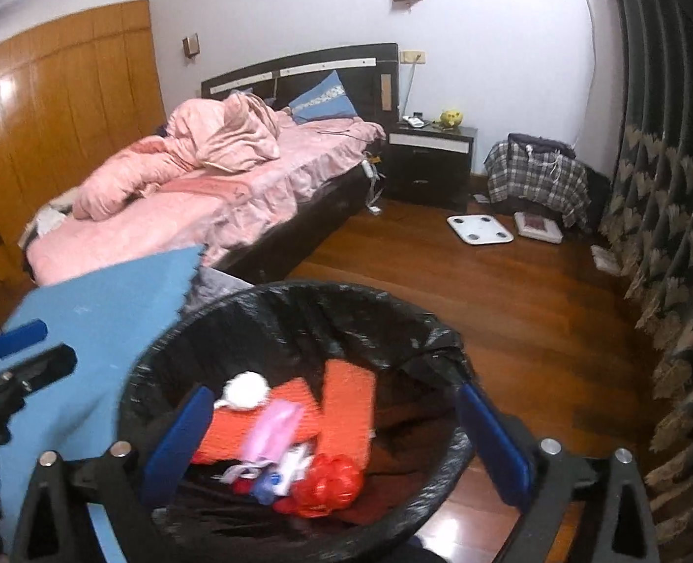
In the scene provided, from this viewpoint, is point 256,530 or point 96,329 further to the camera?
point 96,329

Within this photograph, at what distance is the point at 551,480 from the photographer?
5.2 centimetres

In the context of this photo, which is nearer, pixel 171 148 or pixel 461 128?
pixel 171 148

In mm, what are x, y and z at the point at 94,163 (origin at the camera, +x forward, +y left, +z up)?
(2198, 2655, 1315)

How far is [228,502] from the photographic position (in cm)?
22.6

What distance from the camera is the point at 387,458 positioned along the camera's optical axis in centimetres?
26.5

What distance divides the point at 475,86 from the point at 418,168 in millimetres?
715

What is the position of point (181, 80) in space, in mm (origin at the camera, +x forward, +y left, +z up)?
(2417, 1781, 2265)

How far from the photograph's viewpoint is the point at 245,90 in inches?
82.48

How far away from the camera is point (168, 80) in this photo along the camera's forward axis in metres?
2.48

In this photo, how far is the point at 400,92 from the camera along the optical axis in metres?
1.74

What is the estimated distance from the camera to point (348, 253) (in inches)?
55.16

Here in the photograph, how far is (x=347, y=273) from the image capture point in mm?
1286

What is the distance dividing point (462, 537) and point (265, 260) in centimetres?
107.5

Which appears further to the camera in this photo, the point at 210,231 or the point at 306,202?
the point at 306,202

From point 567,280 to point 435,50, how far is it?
1566 mm

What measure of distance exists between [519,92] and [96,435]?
7.279 feet

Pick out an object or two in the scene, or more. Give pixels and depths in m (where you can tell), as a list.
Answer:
- white crumpled tissue [246, 388]: 0.324 m
- trash bin [147, 370]: 0.258 m
- red plastic bag [329, 484]: 0.244 m
- dark patterned curtain [668, 208]
- pink wrapper [275, 428]: 0.278 m
- wooden floor [506, 307]: 1.062 m
